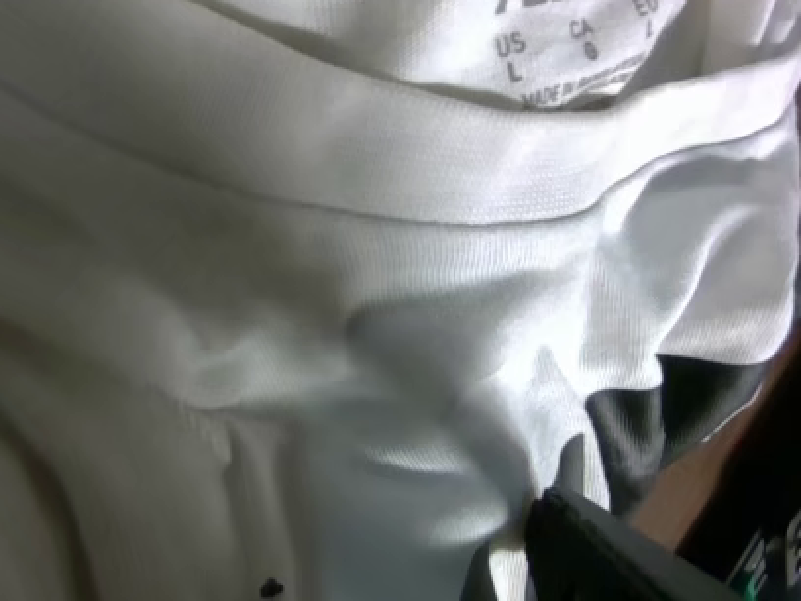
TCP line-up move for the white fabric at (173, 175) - left by 0.019 meters; up by 0.046 meters
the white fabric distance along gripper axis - 0.023 meters
